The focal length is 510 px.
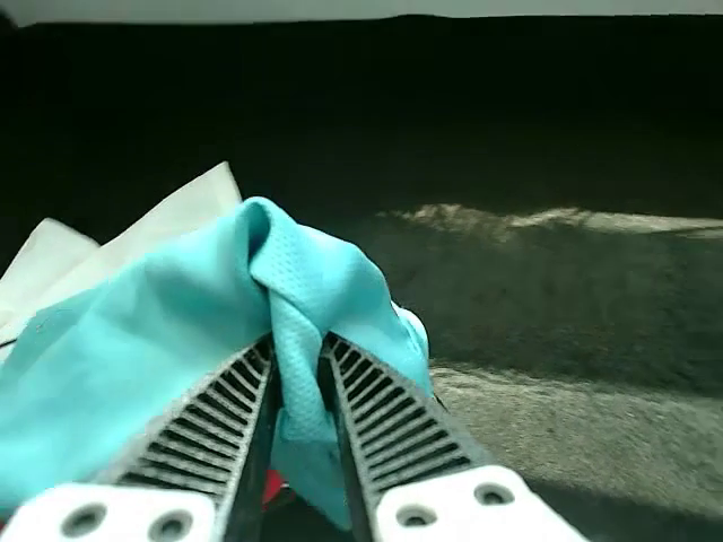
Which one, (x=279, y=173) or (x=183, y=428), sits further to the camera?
(x=279, y=173)

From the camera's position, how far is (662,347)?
0.315 m

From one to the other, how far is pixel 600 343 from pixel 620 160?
13.8 cm

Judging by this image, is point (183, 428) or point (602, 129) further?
point (602, 129)

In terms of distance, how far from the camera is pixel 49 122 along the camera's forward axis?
48.1 cm

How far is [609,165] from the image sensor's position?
37.1 cm

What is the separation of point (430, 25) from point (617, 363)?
1.020 feet

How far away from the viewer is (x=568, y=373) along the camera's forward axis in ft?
1.040

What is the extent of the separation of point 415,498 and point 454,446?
1.7 centimetres

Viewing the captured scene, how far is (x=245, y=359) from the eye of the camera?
11.8 cm

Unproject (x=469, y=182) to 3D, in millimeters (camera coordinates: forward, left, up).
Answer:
(385, -90, 61)

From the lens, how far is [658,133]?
1.223 feet

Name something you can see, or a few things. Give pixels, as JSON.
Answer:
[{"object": "teal shirt", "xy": [170, 328]}]

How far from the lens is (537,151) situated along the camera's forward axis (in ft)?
1.266

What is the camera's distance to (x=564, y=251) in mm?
350

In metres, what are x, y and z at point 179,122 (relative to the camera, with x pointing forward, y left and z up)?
(0.457, 0.150, 0.125)

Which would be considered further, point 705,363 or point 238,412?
point 705,363

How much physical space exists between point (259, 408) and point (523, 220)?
0.994ft
